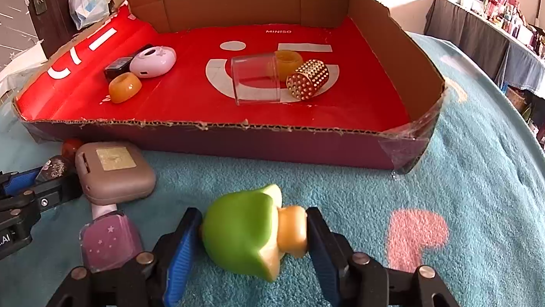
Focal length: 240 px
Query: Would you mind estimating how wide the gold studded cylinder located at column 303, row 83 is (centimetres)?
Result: roughly 2.4 cm
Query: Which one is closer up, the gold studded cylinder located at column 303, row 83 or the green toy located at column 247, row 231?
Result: the green toy
